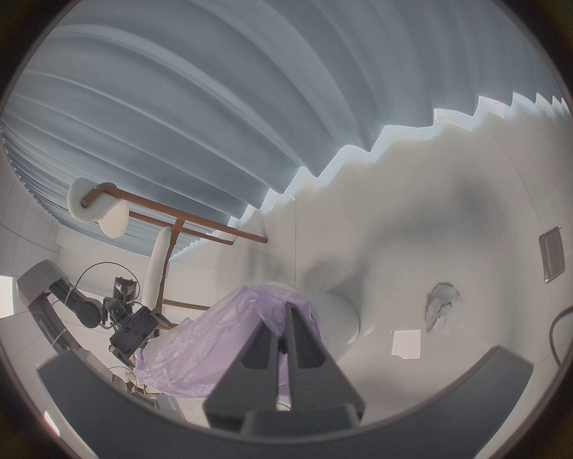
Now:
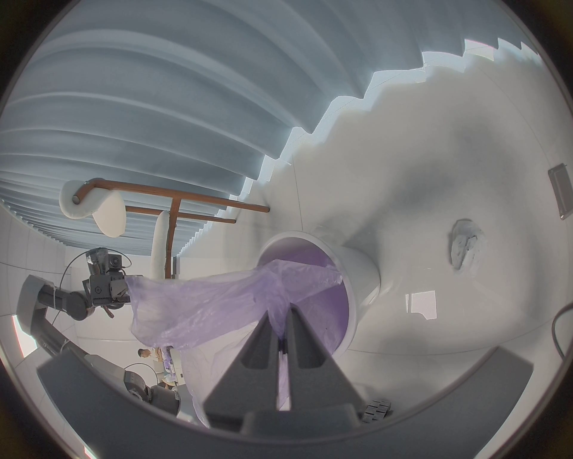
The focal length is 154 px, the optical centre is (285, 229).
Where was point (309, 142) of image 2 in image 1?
[313, 184]
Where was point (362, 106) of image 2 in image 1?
[368, 158]
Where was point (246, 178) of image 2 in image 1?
[249, 206]
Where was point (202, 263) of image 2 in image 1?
[192, 275]
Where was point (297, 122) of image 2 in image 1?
[304, 164]
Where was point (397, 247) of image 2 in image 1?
[379, 299]
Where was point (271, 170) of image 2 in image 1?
[274, 202]
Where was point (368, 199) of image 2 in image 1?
[359, 250]
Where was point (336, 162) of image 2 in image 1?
[335, 208]
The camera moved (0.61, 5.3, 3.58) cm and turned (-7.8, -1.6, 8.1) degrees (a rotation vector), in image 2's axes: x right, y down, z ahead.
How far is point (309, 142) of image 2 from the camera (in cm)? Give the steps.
In image 1: (313, 184)
Lens distortion: too large to triangulate
Estimated depth ~ 57.2 cm
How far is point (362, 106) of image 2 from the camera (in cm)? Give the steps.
In image 1: (368, 158)
Lens distortion: too large to triangulate
Estimated depth ~ 40.6 cm
